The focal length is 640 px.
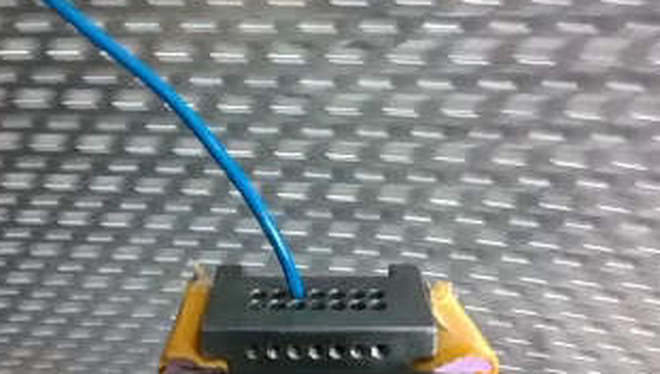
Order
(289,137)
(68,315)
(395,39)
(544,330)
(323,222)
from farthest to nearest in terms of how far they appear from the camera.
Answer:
(68,315)
(544,330)
(323,222)
(289,137)
(395,39)

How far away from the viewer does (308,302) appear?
0.384 ft

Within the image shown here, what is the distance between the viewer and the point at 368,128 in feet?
0.77

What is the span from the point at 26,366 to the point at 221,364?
0.30 meters

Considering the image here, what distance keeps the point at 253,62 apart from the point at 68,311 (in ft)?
0.59

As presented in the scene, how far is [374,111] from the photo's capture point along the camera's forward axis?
0.23 meters

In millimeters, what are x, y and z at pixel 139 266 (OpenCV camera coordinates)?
(-89, 37, 294)

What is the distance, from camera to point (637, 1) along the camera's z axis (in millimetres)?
196

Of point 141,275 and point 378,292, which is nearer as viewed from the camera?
point 378,292

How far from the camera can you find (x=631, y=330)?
0.930ft

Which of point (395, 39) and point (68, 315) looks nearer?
point (395, 39)

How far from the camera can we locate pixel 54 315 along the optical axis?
1.067ft

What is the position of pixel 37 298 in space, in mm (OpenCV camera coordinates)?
(-148, 56, 317)

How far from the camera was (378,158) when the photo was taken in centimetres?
24.1

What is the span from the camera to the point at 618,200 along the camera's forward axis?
0.24 meters

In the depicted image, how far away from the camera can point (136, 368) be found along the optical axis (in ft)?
1.14

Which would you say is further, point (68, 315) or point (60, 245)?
point (68, 315)

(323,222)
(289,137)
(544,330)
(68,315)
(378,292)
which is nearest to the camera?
(378,292)

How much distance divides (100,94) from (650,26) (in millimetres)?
187

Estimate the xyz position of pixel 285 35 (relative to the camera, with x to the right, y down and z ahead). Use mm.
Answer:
(-15, -51, 215)

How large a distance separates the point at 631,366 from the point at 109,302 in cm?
25.1

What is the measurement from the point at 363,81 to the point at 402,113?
1.8cm

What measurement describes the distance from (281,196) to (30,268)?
138 mm
